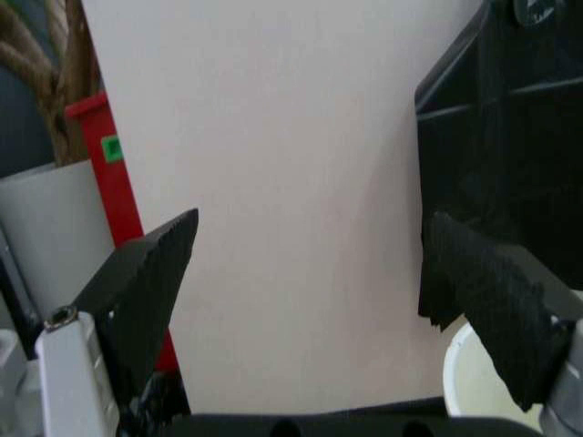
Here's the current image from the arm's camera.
Comparing how far the point at (x=472, y=194) and the point at (x=129, y=229) are from the camera, the farther is the point at (x=129, y=229).
Looking at the point at (x=250, y=264) and the point at (x=190, y=41), the one further back is the point at (x=250, y=264).
distance from the point at (x=190, y=41) to the point at (x=472, y=194) is roughly 18.0 inches
Looking through the camera, the point at (x=288, y=149) is about 18.7 inches away.
In this image, the depth of the point at (x=430, y=330) is roughly 21.4 inches.
The z-distance from the camera to the point at (x=165, y=411) is 27.4 inches.
The distance separating the point at (x=430, y=330) and the point at (x=165, y=411) is roughly 24.0 inches.
